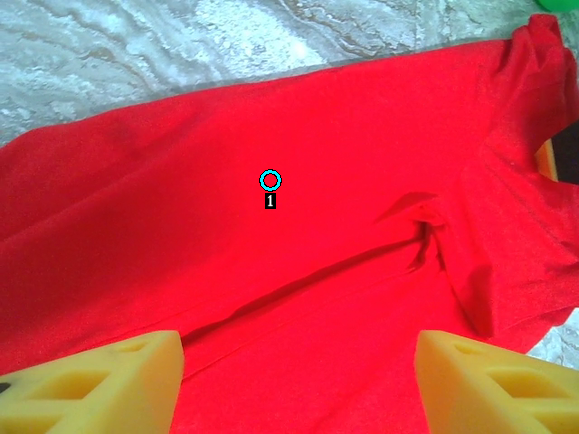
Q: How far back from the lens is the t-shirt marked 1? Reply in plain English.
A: The camera is 19.3 centimeters from the t-shirt marked 1.
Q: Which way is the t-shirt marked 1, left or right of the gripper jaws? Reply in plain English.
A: My answer: left.
